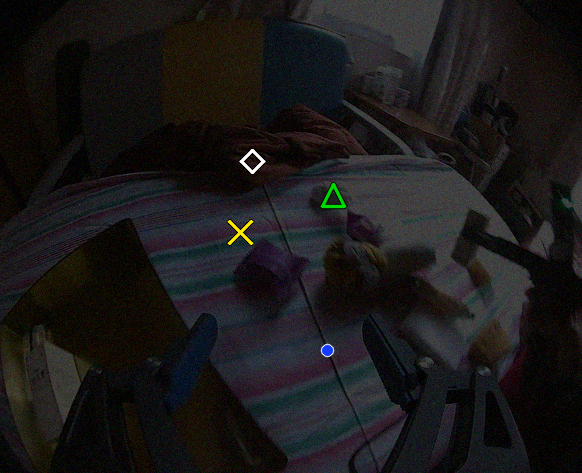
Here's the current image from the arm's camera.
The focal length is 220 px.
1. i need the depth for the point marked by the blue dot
8.0 inches
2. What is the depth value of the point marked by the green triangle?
12.4 inches
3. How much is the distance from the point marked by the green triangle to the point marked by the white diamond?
5.2 inches
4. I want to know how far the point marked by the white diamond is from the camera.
12.4 inches
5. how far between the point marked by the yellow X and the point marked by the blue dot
6.8 inches
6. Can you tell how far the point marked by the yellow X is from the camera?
10.9 inches
